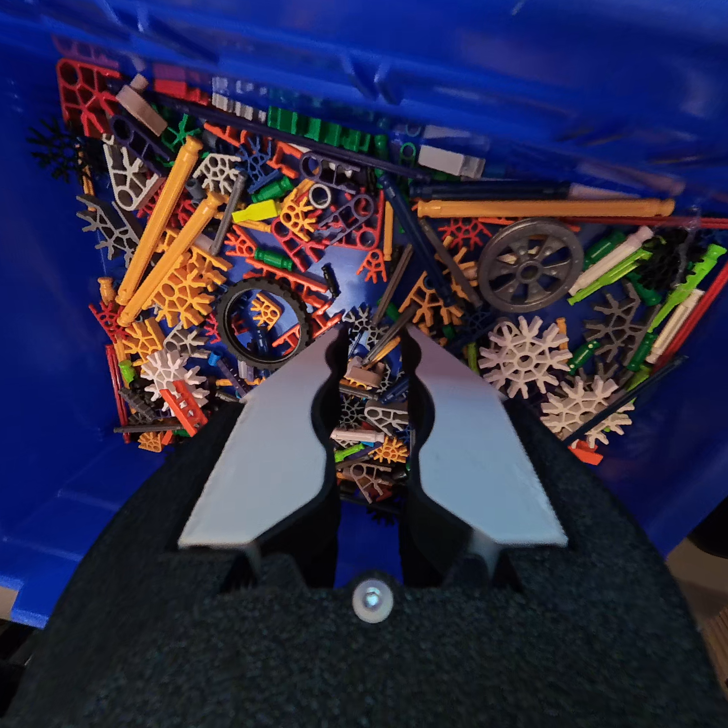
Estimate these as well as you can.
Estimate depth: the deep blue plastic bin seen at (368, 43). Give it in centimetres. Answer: 6.1 centimeters
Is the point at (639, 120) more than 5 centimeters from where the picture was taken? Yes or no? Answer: yes
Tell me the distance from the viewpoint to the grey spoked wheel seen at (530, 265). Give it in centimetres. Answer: 14.1 centimeters
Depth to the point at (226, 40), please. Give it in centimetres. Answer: 7.7 centimeters
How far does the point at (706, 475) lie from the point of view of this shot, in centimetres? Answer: 12.3 centimeters
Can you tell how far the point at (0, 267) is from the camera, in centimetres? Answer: 14.5 centimeters
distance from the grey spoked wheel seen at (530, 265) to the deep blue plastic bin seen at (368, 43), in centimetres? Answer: 10.4 centimeters
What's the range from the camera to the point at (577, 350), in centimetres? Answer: 15.5 centimeters
